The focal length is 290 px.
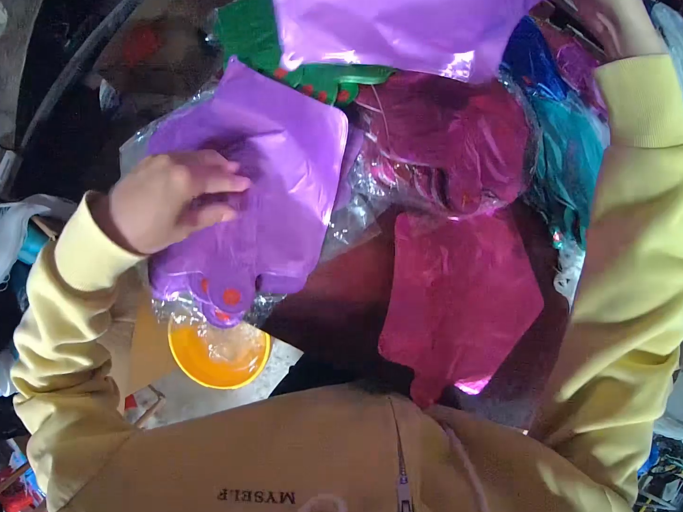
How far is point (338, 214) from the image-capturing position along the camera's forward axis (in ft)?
0.999

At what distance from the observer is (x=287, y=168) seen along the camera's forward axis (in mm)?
269

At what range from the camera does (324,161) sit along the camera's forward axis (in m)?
0.254

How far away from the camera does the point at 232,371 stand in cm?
66.8

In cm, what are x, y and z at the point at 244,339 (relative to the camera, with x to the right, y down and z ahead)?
(-25.9, 22.8, 72.5)

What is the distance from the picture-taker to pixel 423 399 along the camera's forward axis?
31.0 centimetres

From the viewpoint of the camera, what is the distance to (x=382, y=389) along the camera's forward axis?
12.14 inches

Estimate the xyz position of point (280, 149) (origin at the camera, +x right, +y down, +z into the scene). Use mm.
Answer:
(-60, -106, 268)

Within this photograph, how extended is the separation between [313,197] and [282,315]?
13.6cm

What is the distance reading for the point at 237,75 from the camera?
9.85 inches

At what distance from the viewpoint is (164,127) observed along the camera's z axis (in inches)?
11.08

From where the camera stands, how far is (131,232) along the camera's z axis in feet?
0.495

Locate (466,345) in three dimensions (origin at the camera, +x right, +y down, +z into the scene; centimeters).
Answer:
(15.3, 10.9, 31.7)
